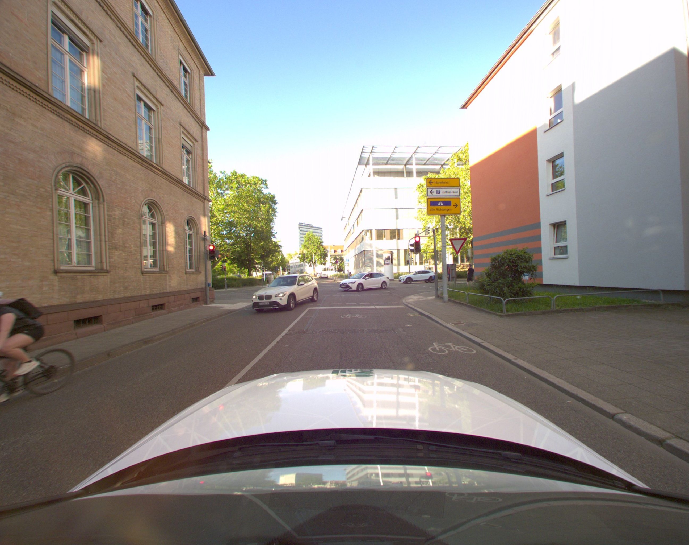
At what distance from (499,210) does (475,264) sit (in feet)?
12.6

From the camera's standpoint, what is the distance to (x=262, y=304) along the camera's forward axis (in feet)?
36.5

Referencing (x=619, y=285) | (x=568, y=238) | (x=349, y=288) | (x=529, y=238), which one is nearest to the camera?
(x=619, y=285)

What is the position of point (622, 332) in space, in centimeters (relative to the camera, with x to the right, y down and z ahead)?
(551, 122, 520)

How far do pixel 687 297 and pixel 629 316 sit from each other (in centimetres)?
284

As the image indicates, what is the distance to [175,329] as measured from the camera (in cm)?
789

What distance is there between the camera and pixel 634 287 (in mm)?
8402

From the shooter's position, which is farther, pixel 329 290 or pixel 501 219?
pixel 329 290

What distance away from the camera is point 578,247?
10142 millimetres

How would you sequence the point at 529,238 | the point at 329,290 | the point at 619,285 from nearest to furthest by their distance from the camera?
the point at 619,285 → the point at 529,238 → the point at 329,290

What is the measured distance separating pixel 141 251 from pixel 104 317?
270cm

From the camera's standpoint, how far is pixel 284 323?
8.10m

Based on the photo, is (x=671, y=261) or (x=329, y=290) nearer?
(x=671, y=261)

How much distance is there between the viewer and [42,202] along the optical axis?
6.11 m

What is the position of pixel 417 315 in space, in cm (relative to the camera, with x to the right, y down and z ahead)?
(242, 154, 908)

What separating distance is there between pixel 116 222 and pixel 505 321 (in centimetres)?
1210

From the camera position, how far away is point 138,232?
9.29 m

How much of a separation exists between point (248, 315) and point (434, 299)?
337 inches

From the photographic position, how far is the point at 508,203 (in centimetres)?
1381

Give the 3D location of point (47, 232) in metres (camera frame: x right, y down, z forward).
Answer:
(-7.23, -0.92, 6.18)

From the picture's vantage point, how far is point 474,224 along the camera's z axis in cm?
1697

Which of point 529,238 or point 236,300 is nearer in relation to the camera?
point 529,238

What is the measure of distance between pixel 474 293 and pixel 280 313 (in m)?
8.43
